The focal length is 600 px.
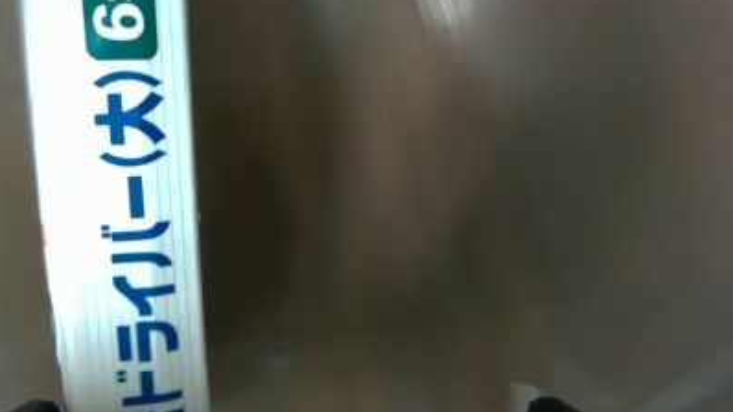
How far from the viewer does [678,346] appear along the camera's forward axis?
22.5 cm

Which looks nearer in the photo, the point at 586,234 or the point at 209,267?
the point at 209,267

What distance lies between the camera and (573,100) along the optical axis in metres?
0.197

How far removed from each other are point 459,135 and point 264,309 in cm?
7.8

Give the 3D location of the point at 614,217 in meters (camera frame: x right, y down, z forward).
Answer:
(0.080, 0.004, 0.208)

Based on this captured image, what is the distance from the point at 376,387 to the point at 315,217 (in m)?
0.058

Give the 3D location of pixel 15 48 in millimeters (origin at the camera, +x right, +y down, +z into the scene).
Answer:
(-89, -40, 142)

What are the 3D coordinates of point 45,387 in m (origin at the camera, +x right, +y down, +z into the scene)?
(-0.089, 0.050, 0.154)

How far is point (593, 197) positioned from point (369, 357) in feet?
0.293

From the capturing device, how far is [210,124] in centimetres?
16.0

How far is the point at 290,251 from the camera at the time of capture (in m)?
0.173

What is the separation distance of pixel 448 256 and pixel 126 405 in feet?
0.414

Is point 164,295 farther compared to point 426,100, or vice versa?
point 426,100

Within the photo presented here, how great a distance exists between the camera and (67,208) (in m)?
0.073

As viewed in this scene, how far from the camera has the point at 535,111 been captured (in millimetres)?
193

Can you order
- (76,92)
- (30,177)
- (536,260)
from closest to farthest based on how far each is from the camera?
(76,92) < (30,177) < (536,260)

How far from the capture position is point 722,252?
226 mm

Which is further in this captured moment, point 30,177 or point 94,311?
point 30,177

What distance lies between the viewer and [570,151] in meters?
0.199

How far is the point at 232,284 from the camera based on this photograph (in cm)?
16.8

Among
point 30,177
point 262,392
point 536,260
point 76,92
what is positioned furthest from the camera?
point 536,260

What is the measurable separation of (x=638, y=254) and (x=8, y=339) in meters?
0.199

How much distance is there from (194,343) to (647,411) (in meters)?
0.197
